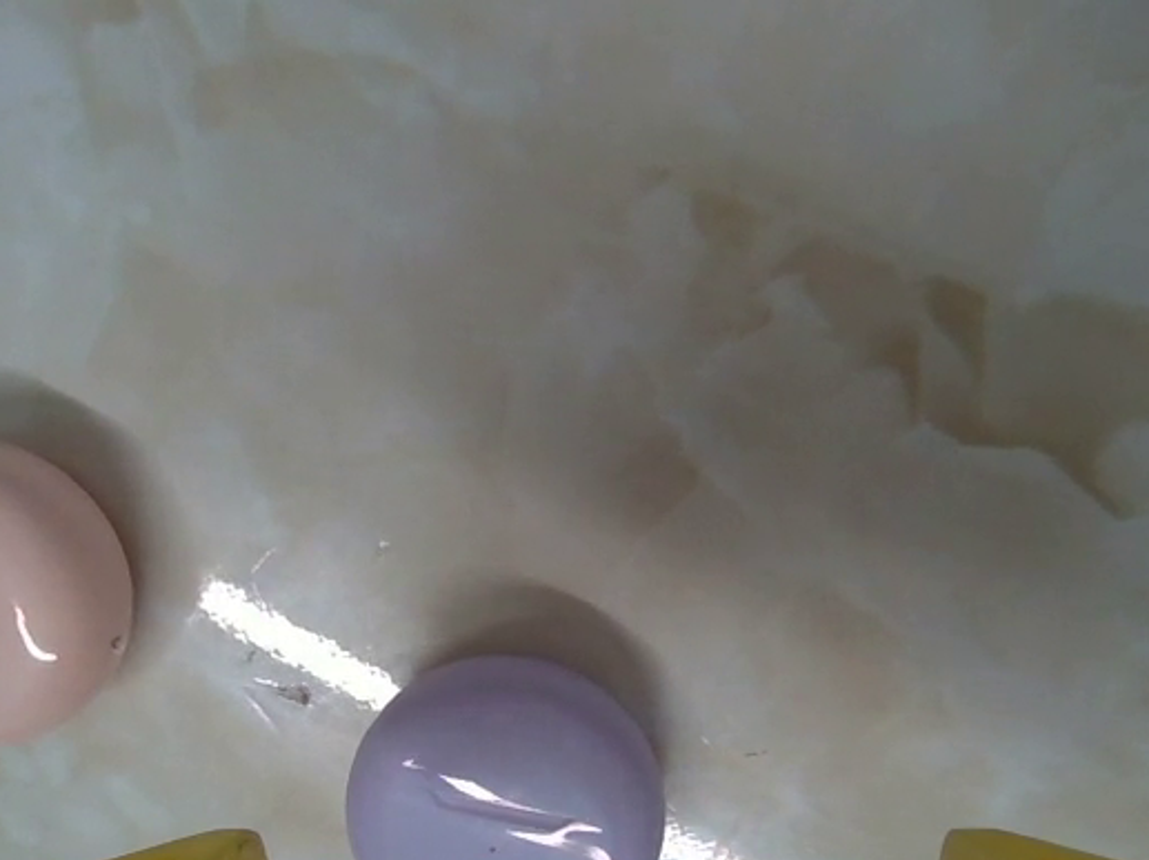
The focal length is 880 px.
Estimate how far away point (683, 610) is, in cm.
13.9
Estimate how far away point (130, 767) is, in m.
0.153
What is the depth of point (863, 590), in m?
0.136
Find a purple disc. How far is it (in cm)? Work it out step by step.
Location: (505, 810)
Edge pixels: (347, 810), (663, 810)
Span in pixels = 663 − 347 = 316 px
Physical span ≈ 4.7 cm
Distance = focal length × physical span ÷ span in pixels = 880 × 4.7 ÷ 316 = 13.1 cm
